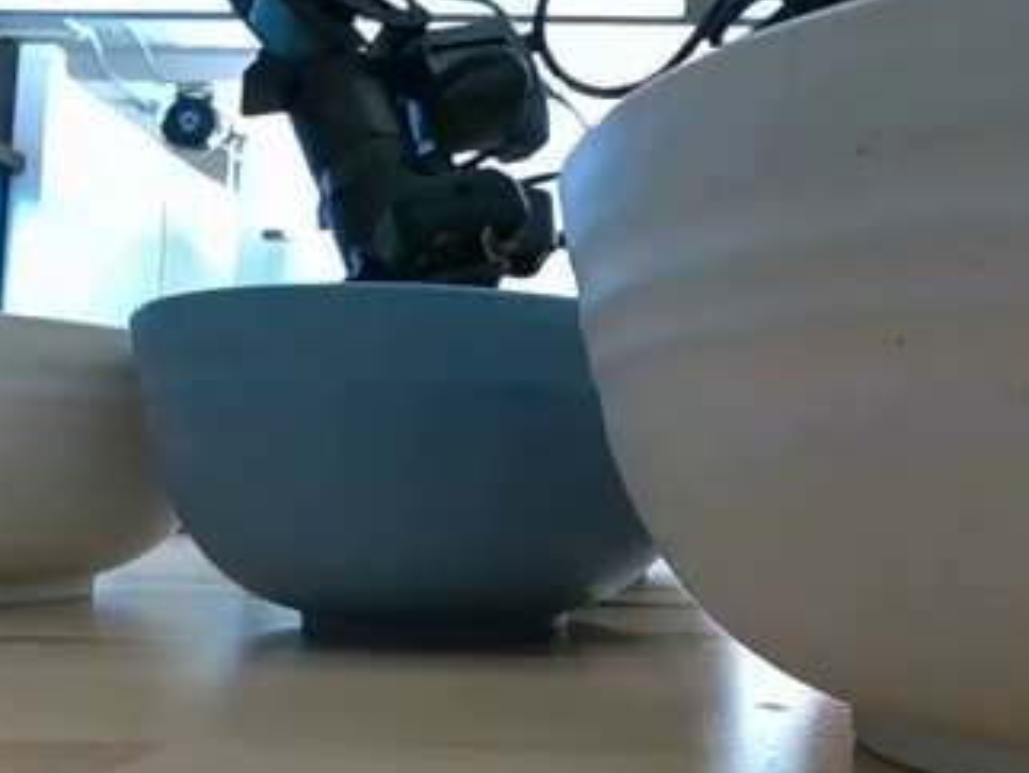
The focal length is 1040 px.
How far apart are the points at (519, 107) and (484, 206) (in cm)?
13.7
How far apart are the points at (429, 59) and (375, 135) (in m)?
0.059
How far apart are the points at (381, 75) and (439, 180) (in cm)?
12.3
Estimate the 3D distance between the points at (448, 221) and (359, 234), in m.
0.085
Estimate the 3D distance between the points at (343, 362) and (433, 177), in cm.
15.6
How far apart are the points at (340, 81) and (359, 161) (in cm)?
4.4
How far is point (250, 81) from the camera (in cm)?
51.1
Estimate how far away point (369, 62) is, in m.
0.528
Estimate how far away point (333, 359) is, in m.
0.571
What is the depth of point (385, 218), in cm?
44.7
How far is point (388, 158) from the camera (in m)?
0.512
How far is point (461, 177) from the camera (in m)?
0.450
